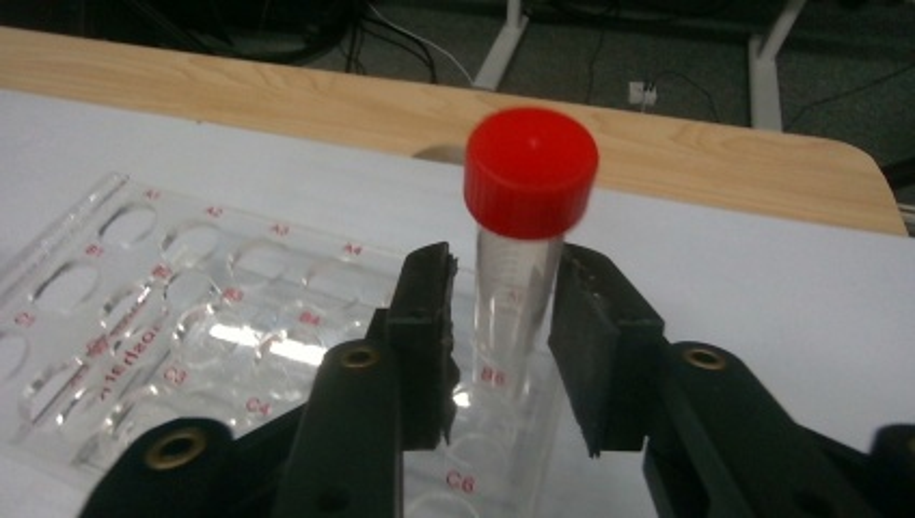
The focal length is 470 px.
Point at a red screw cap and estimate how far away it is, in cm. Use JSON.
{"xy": [531, 147], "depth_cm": 7.1}
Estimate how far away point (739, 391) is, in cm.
6.1
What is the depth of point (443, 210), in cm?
23.8
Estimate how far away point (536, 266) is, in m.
0.07
